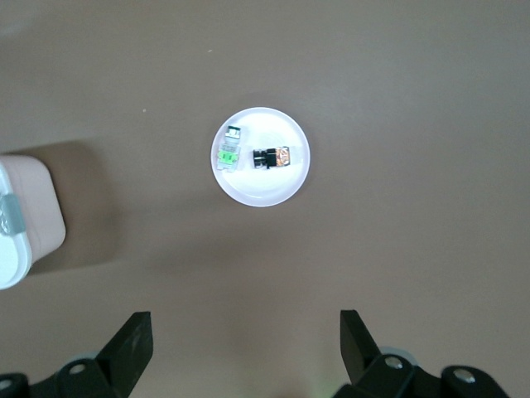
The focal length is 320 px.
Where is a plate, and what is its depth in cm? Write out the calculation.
Location: (263, 186)
Opposite edges: (225, 121), (295, 192)
Span in pixels = sqrt((295 - 225)^2 + (192 - 121)^2) = 100 px
Actual span ≈ 18.5 cm
Distance from the camera = focal length * actual span / span in pixels = 320 * 18.5 / 100 = 59.2 cm
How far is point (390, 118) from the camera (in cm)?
58.7
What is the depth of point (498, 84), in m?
0.566
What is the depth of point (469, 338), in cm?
65.3
